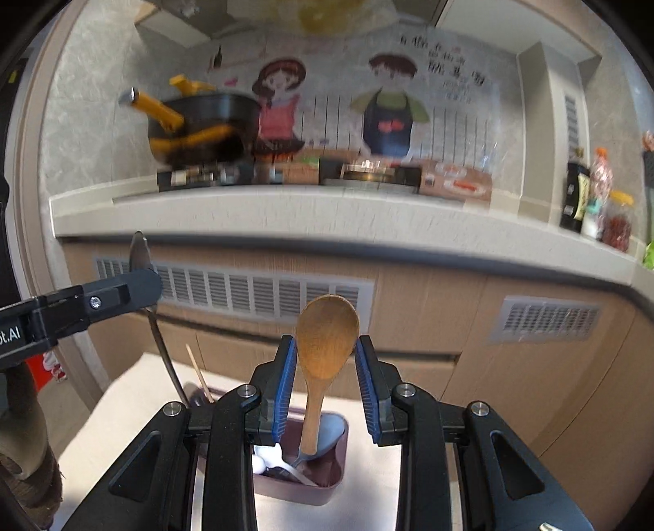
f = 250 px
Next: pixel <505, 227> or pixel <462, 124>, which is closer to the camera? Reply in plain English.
That would be pixel <505, 227>.

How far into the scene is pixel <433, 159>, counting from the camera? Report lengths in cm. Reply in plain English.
Estimated at 71.1 cm.

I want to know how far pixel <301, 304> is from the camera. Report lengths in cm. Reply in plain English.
Its depth is about 33.4 cm.

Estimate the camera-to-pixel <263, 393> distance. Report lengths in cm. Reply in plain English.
The depth is 7.1 cm.

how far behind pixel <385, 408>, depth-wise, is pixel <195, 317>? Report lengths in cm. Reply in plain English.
30.8 cm, approximately.

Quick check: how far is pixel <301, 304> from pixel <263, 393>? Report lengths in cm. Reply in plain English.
Roughly 26.3 cm in a straight line.

